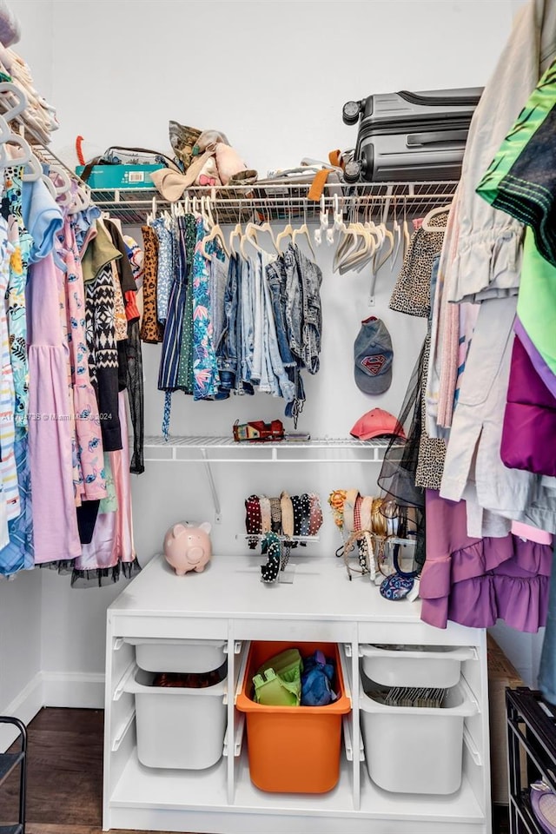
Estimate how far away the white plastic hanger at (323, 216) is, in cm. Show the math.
Endpoints: (324, 196), (316, 245)
Real size ≈ 18.0 cm
Apparent size = sqrt((324 - 316)^2 + (245 - 196)^2) = 50 px
Focal length ≈ 470 px
Distance = focal length * real size / apparent size = 470 * 18.0 / 50 = 169.2 cm
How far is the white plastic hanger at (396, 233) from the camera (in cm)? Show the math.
Endpoints: (395, 202), (392, 272)
Real size ≈ 28.0 cm
Apparent size = sqrt((395 - 392)^2 + (272 - 202)^2) = 70 px
Distance = focal length * real size / apparent size = 470 * 28.0 / 70 = 188.0 cm
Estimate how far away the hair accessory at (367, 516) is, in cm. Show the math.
Endpoints: (367, 496), (365, 531)
Real size ≈ 13.9 cm
Apparent size = sqrt((367 - 365)^2 + (531 - 496)^2) = 35 px
Distance = focal length * real size / apparent size = 470 * 13.9 / 35 = 186.7 cm
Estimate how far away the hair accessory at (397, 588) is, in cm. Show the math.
Endpoints: (379, 586), (413, 586)
Real size ≈ 11.5 cm
Apparent size = 413 - 379 = 34 px
Distance = focal length * real size / apparent size = 470 * 11.5 / 34 = 159.0 cm
